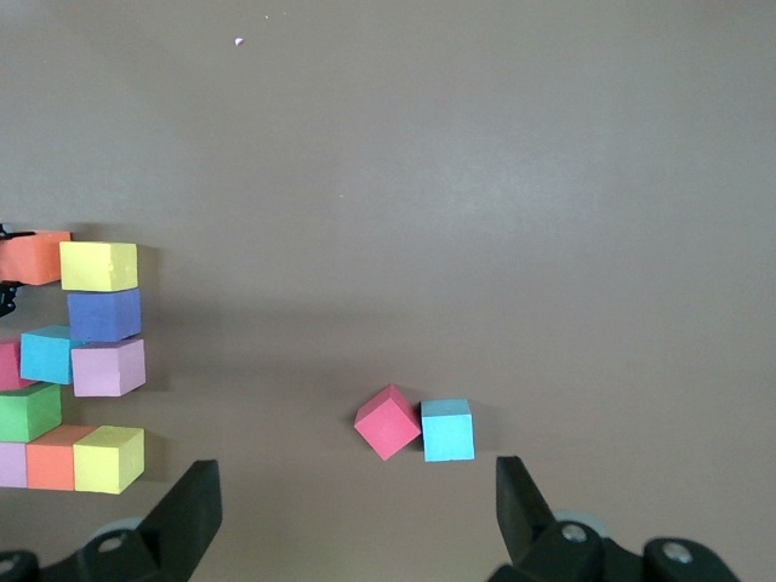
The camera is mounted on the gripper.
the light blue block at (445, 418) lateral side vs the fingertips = Right.
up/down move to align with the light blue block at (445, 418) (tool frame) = Down: 14.2 centimeters.
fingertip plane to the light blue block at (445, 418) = 39.7 centimeters.
